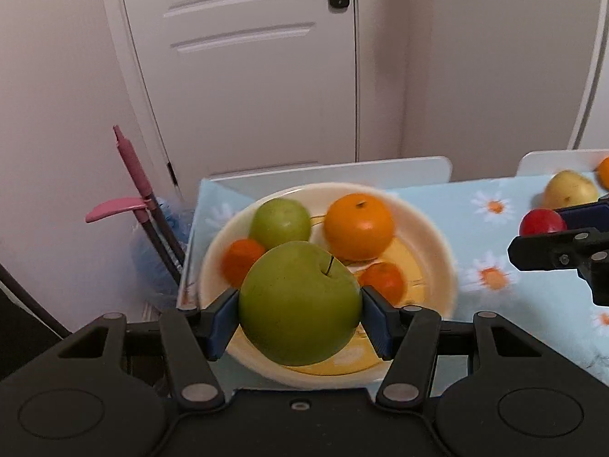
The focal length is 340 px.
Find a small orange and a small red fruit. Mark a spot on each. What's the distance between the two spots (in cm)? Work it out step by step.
Small orange: pixel (357, 225), depth ≈ 27.1 cm
Small red fruit: pixel (539, 220), depth ≈ 14.7 cm
Difference in the image plane ≈ 8.1 cm
Depth difference = 27.1 - 14.7 = 12.4 cm
Distance = √(difference in the image plane² + depth difference²) = √(8.1² + 12.4²) = 14.8 cm
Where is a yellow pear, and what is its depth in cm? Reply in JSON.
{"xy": [568, 188], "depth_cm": 28.1}
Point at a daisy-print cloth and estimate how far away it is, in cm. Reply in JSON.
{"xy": [479, 208], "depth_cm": 34.3}
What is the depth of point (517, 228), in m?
0.32
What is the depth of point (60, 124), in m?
0.69
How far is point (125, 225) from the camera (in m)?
1.04
